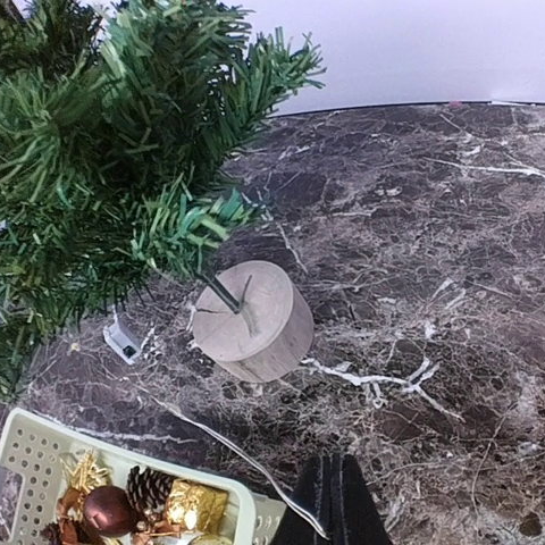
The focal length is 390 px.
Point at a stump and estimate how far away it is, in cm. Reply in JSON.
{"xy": [260, 343], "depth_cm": 27.7}
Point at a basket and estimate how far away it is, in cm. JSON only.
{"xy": [33, 443], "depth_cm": 28.6}
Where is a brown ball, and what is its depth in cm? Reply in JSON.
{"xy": [110, 516], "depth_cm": 23.8}
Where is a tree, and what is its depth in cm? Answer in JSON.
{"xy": [128, 187], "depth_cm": 14.6}
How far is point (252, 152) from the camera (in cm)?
53.0
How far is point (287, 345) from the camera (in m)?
0.293
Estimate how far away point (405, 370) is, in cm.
28.9
